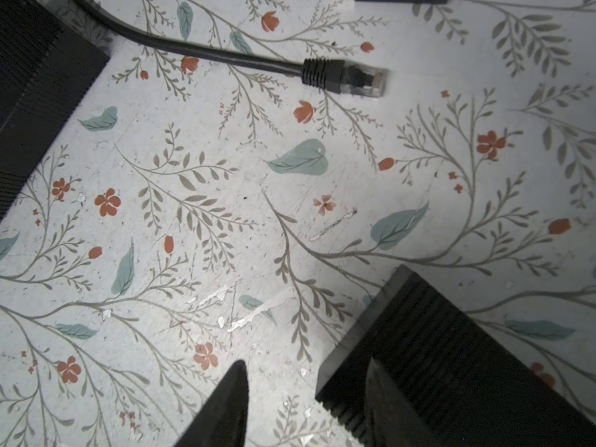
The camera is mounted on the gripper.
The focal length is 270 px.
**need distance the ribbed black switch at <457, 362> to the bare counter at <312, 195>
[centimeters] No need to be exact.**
10

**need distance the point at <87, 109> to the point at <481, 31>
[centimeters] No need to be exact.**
23

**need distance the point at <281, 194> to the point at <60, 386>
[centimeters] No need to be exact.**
17

